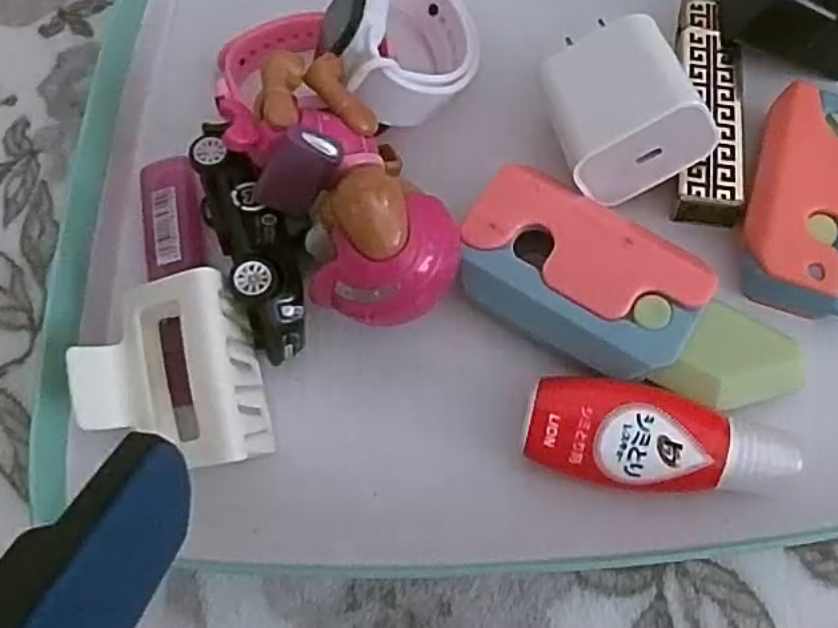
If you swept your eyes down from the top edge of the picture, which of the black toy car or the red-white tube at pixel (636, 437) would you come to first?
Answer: the black toy car
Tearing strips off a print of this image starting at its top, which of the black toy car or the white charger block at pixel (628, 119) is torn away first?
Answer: the white charger block
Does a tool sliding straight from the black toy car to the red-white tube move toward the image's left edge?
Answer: no
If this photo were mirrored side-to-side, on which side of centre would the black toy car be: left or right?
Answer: right
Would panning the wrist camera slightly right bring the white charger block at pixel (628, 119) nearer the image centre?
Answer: yes
